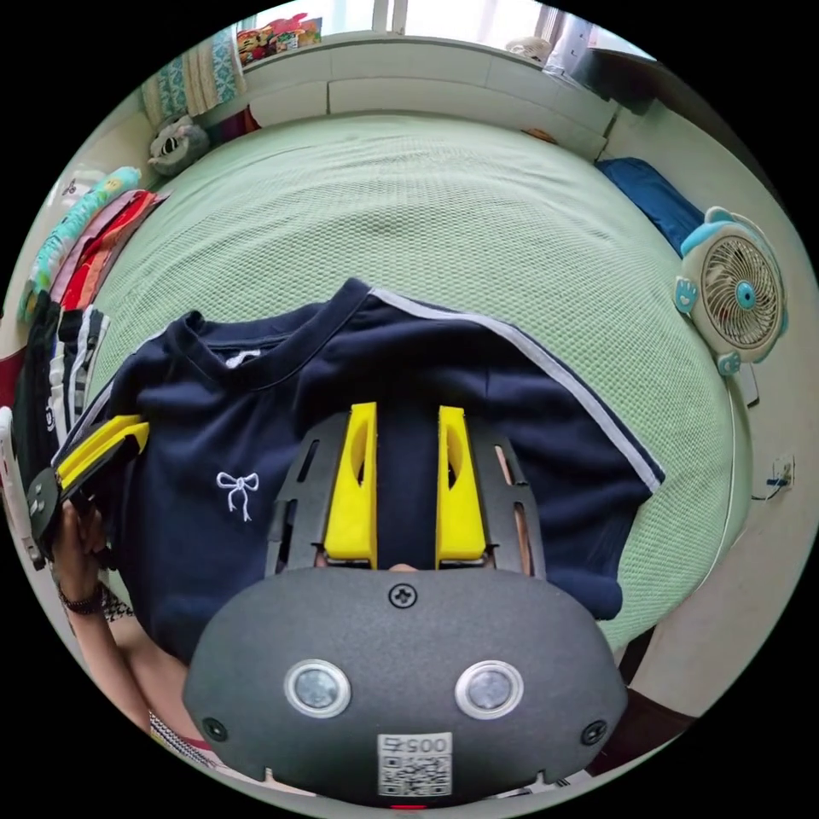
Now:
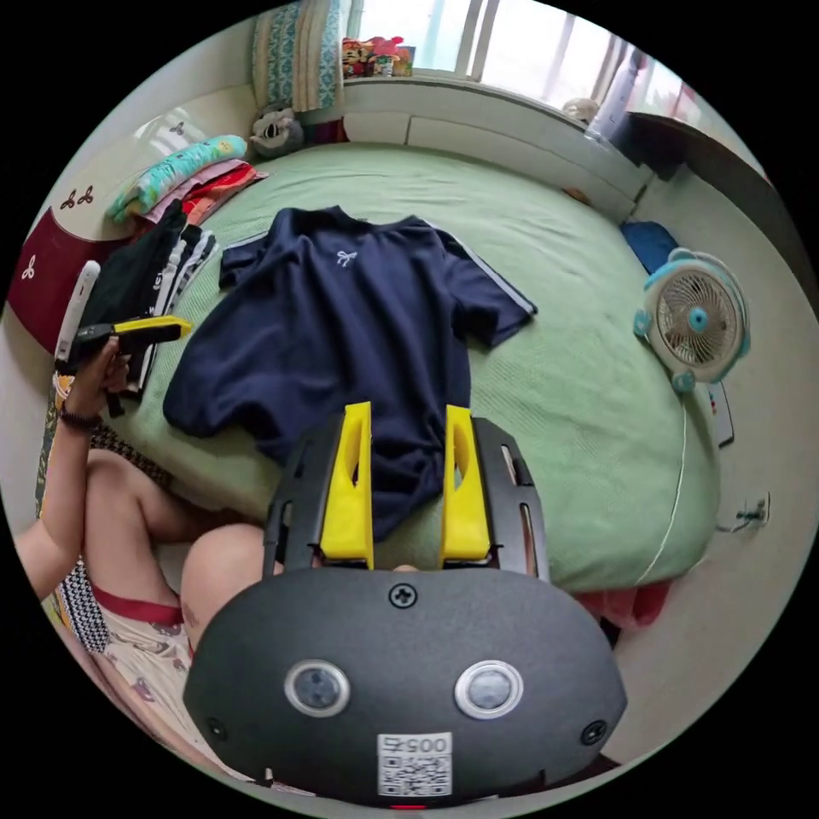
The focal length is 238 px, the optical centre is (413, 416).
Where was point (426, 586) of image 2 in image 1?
on the gripper
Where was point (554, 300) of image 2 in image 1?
[606, 287]
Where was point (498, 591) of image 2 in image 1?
on the gripper
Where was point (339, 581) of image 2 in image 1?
on the gripper
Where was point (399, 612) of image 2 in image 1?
on the gripper
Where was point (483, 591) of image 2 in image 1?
on the gripper
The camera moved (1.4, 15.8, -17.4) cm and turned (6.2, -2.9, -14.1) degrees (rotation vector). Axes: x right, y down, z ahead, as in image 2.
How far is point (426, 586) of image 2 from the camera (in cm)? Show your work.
In image 1: it moves with the camera, so can't triangulate
Depth by eye ≈ 4.8 cm
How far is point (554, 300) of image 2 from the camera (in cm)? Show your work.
In image 1: (606, 287)
Lens distortion: too large to triangulate
Depth by eye ≈ 40.5 cm
